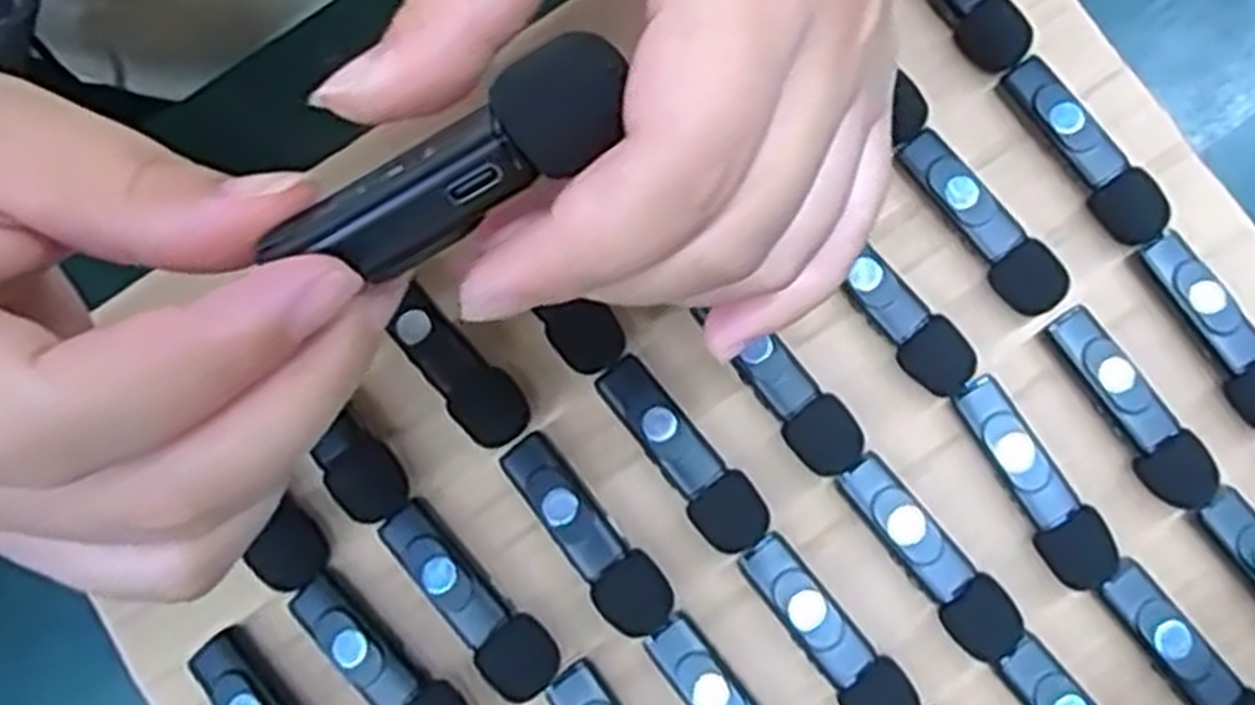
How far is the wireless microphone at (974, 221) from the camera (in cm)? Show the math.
Opposite edges: (902, 145), (1055, 306)
Actual size across the line of sight ≈ 6.7 cm
Size in the image = √((1055 - 902)² + (306 - 145)²) = 222 px
Focal length ≈ 1050 px
Depth = focal length × actual size / size in the image = 1050 × 6.7 / 222 = 31.7 cm
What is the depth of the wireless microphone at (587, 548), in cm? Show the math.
Opposite edges: (526, 437), (658, 630)
Actual size across the line of sight ≈ 6.8 cm
Size in the image = √((658 - 526)² + (630 - 437)²) = 234 px
Depth = focal length × actual size / size in the image = 1050 × 6.8 / 234 = 30.5 cm
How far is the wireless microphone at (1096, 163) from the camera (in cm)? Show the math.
Opposite edges: (1013, 67), (1159, 237)
Actual size across the line of sight ≈ 6.9 cm
Size in the image = √((1159 - 1013)² + (237 - 67)²) = 224 px
Depth = focal length × actual size / size in the image = 1050 × 6.9 / 224 = 32.3 cm
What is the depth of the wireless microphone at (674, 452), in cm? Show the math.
Opposite edges: (607, 370), (757, 542)
Actual size across the line of sight ≈ 6.7 cm
Size in the image = √((757 - 607)² + (542 - 370)²) = 228 px
Depth = focal length × actual size / size in the image = 1050 × 6.7 / 228 = 30.9 cm
